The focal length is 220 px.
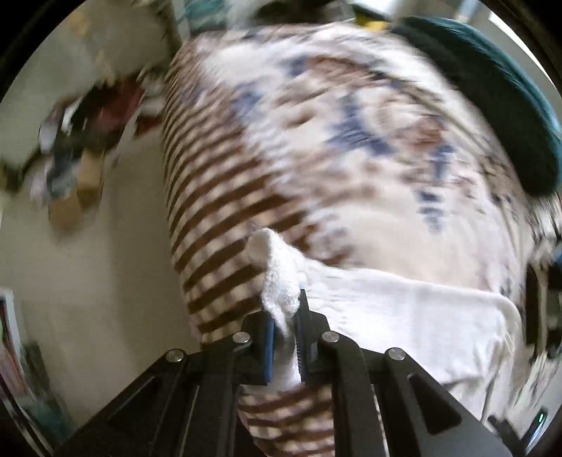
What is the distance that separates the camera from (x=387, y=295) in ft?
0.762
